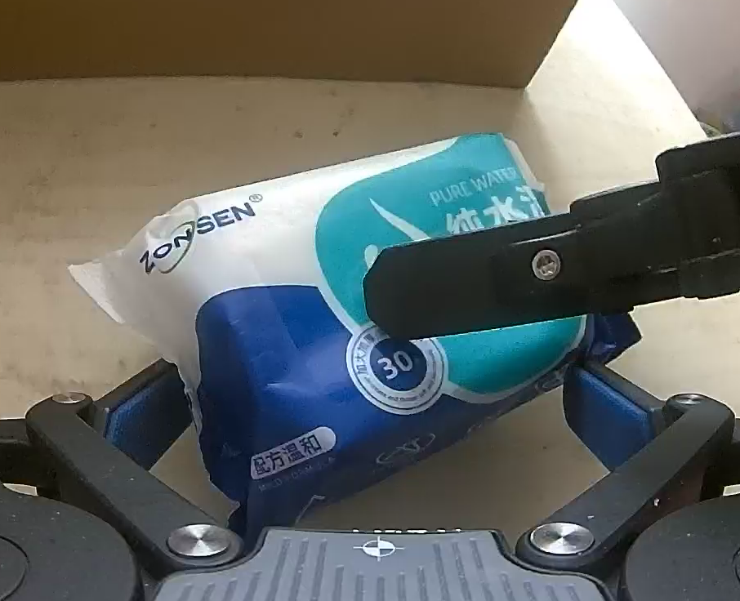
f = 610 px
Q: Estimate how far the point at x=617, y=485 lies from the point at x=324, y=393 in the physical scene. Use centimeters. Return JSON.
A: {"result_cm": 5.4}
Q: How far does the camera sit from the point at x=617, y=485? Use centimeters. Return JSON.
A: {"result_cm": 7.5}
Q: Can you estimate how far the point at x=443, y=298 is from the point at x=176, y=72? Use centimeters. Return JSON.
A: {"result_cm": 16.9}
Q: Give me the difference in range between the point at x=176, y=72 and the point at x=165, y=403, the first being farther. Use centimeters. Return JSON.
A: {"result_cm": 9.6}
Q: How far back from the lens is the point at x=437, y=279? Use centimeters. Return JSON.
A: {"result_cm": 10.4}
